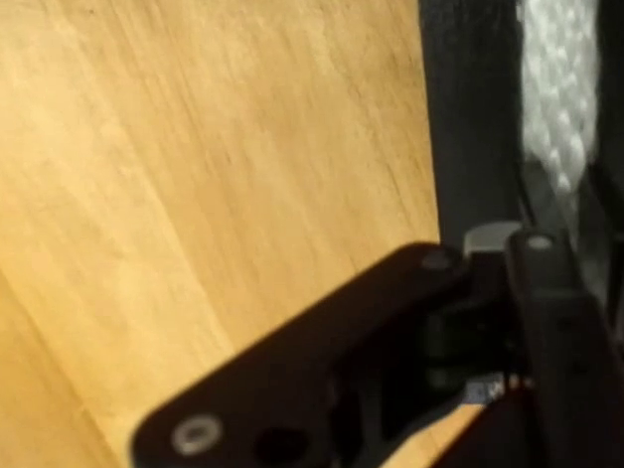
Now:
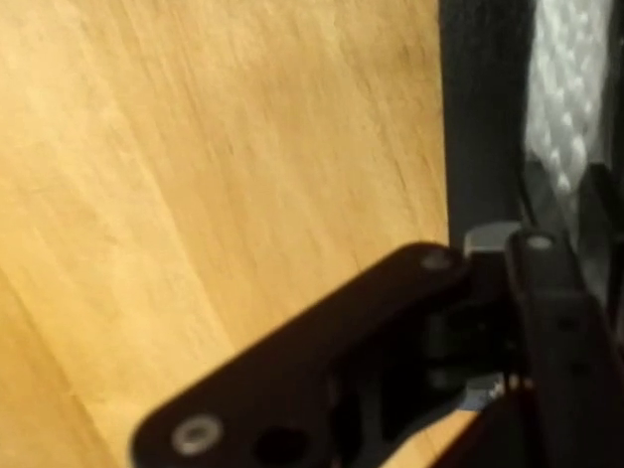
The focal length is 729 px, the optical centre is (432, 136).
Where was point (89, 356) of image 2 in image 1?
[99, 370]
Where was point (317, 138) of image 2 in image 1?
[311, 146]
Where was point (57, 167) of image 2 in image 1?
[62, 184]
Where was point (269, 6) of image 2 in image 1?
[261, 20]
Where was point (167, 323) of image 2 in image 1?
[173, 335]
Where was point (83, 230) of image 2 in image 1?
[89, 245]
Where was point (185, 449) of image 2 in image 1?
on the gripper
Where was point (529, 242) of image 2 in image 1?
on the gripper
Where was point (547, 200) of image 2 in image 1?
on the gripper
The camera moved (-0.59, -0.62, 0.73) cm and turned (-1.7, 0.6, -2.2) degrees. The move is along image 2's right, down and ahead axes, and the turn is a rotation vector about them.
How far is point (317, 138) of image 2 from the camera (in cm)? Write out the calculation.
In image 1: (311, 146)
Lens distortion: small
With the camera's turn undone = (311, 146) rotated by (1.7, -0.6, 2.2) degrees = (303, 120)
Disparity in y = 120 - 138 = -18 px
Pixels from centre = 120 - 136 = -16 px
Depth = (focal length * move down - pixels from centre * move ahead) / disparity = (729 * (-0.62) - (-16) * 0.73) / (-18) = (-451.98 - (-11.68)) / (-18) = -440.3 / (-18) = 24.5 cm
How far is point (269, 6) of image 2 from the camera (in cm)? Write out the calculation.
In image 1: (261, 20)
Lens distortion: small
With the camera's turn undone = (261, 20) rotated by (1.7, -0.6, 2.2) degrees = (257, -9)
Disparity in y = -9 - 6 = -15 px
Pixels from centre = -9 - 136 = -145 px
Depth = (focal length * move down - pixels from centre * move ahead) / disparity = (729 * (-0.62) - (-145) * 0.73) / (-15) = (-451.98 - (-105.85)) / (-15) = -346.13 / (-15) = 23.1 cm
